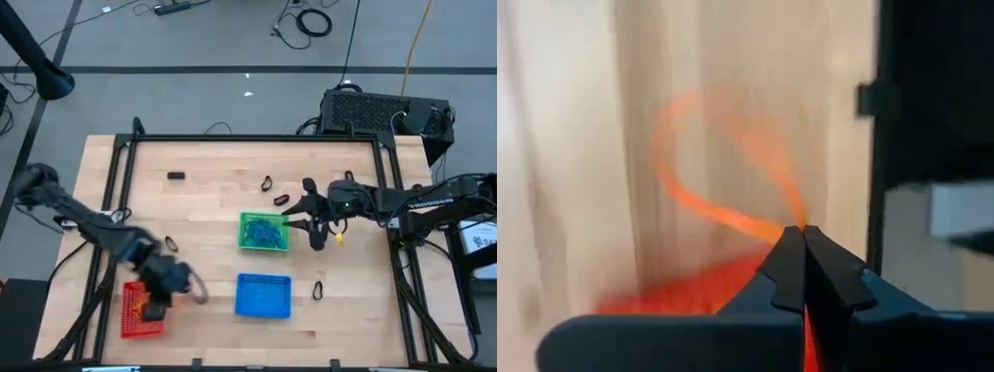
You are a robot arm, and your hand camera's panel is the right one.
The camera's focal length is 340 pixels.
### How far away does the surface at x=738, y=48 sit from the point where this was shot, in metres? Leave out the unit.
0.202

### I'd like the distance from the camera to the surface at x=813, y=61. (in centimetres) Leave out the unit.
22.5

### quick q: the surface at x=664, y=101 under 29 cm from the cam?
yes

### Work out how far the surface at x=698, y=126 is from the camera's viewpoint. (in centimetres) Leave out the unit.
20.0

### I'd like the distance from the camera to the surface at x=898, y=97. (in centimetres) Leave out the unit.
26.1

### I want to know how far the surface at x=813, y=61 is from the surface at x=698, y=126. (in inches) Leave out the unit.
3.6

